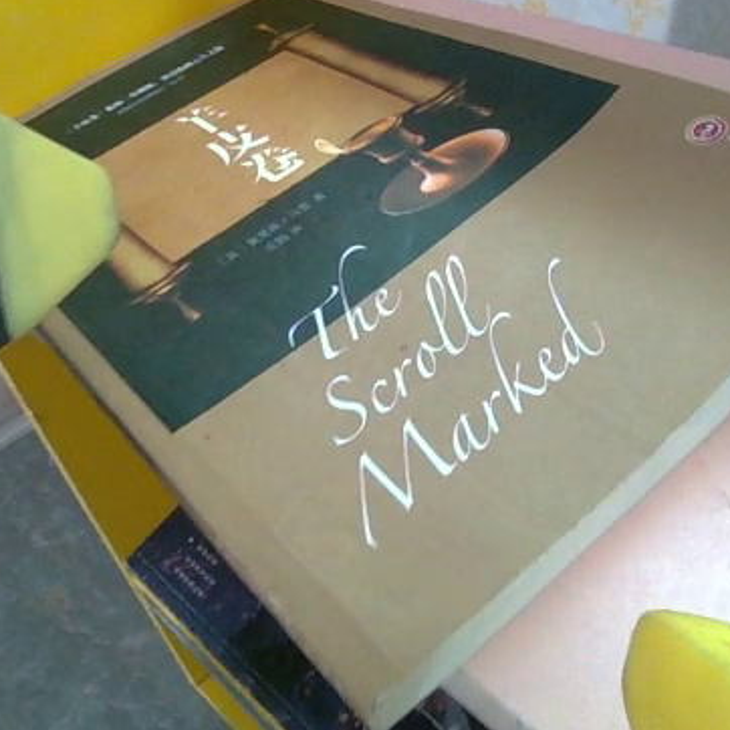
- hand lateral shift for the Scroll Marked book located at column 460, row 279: Right: 39 mm
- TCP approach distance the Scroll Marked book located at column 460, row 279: 82 mm
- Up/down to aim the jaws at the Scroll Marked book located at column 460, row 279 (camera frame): Up
